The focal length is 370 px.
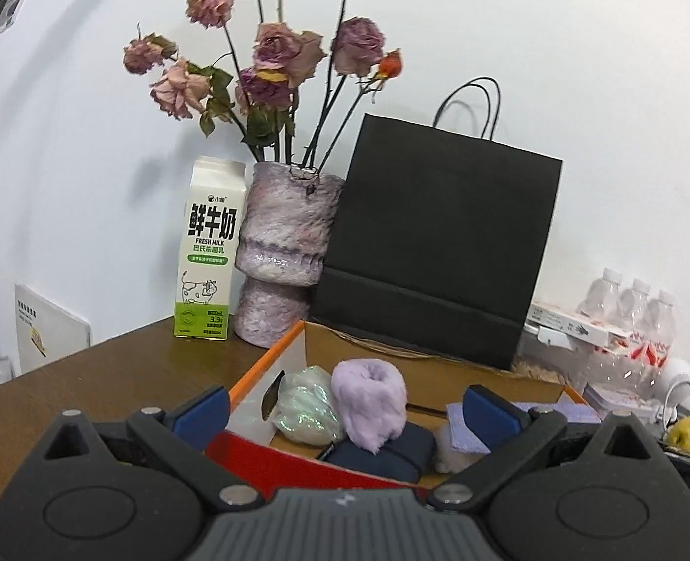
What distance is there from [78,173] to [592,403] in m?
1.089

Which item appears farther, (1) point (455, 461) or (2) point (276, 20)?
(2) point (276, 20)

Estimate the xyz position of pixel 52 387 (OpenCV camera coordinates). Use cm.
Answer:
(-27.4, 9.6, 25.0)

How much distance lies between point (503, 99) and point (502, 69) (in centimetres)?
5.3

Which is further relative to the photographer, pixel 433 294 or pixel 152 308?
pixel 152 308

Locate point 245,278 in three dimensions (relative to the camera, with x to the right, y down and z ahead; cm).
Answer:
(-13.6, -0.3, 49.3)

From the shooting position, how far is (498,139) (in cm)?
48.4

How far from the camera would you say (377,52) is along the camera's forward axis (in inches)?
13.40

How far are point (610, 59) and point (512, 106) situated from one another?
0.234 meters

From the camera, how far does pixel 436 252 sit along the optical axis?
1.367 ft

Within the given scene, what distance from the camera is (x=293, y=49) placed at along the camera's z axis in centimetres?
32.4

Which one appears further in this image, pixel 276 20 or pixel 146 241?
pixel 146 241

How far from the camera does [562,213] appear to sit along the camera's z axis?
1.554 ft

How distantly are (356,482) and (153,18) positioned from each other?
92.4 centimetres

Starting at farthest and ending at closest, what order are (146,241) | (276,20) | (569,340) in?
(146,241), (276,20), (569,340)

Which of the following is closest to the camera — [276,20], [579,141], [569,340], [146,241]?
[569,340]

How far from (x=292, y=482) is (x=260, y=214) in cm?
33.9

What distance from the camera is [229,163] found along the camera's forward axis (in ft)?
1.481

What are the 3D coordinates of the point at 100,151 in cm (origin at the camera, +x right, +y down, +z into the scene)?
(-54.3, -29.5, 64.7)

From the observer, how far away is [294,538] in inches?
1.82

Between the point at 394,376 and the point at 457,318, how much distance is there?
179 millimetres

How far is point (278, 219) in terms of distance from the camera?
43.7 cm

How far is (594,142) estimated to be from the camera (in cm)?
44.4
